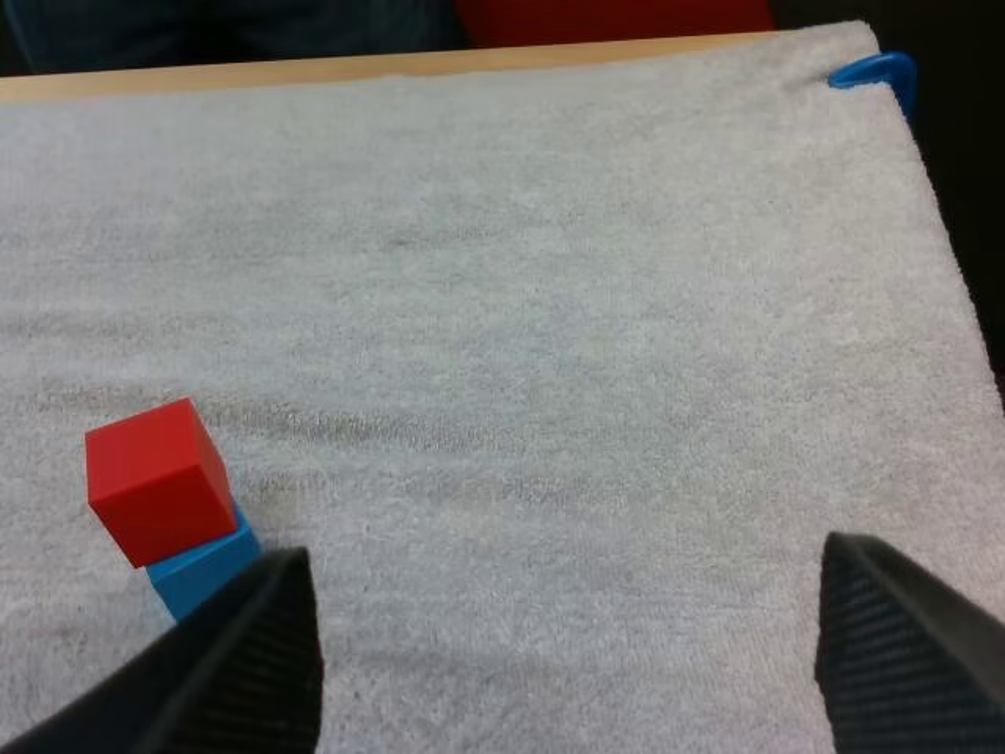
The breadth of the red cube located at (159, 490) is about 5.1 cm.
